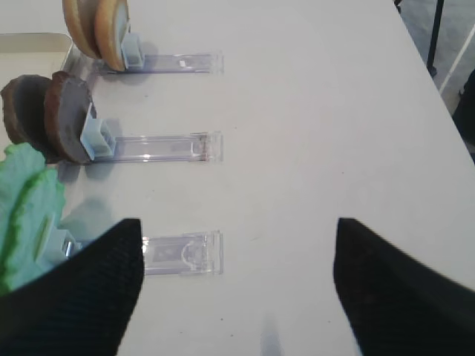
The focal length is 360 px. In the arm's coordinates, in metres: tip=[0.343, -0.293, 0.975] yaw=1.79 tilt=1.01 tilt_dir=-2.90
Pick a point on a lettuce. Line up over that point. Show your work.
Lettuce: at (26, 208)
Where the gripper would land: (243, 346)
Gap right in the image ≈ -0.130 m
Gap up in the image ≈ 0.059 m
Image right, in the arm's axes = (cos(yaw), sin(yaw)) = (cos(1.79), sin(1.79)) = (-0.217, 0.976)
Image up, in the arm's axes = (-sin(yaw), cos(yaw)) = (-0.976, -0.217)
Move = gap right * image right + gap up * image up = -0.130 * (-0.217, 0.976) + 0.059 * (-0.976, -0.217) = (-0.029, -0.140) m
Goal = tip + move = (0.343, -0.293) + (-0.029, -0.140) = (0.314, -0.433) m
Length of the move = sqrt((-0.029)^2 + (-0.140)^2) = 0.143 m
Lined up before the move (within 0.02 m)? 0.143 >= 0.02, so no
